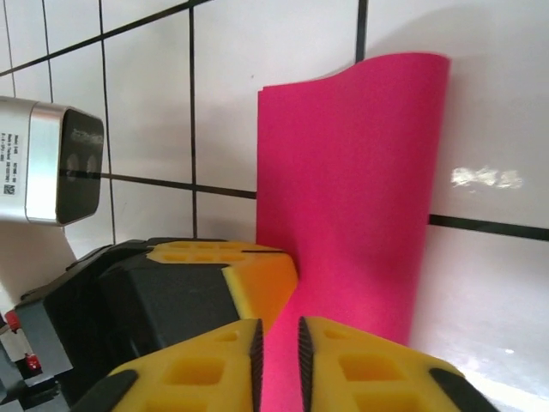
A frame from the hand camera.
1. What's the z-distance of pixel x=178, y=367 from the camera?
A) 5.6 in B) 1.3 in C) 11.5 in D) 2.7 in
D
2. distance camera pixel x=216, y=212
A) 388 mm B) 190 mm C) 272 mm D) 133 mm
B
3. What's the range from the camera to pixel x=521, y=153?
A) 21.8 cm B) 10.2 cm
B
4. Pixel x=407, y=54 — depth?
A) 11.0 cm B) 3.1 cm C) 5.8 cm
A
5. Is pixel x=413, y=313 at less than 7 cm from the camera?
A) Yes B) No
B
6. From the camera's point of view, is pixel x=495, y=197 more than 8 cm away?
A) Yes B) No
A
